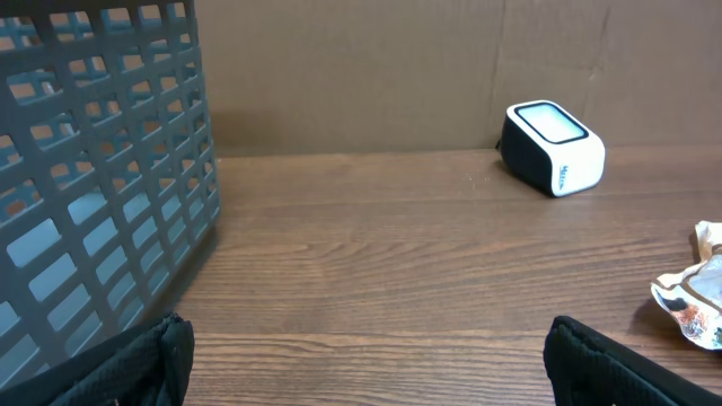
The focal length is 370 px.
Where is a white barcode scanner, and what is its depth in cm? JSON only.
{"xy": [549, 147], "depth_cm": 45.0}
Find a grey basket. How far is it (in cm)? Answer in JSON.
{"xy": [108, 191], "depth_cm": 22.7}
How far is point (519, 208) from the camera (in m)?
0.45
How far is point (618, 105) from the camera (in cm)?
56.6
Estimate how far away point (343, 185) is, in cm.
52.8
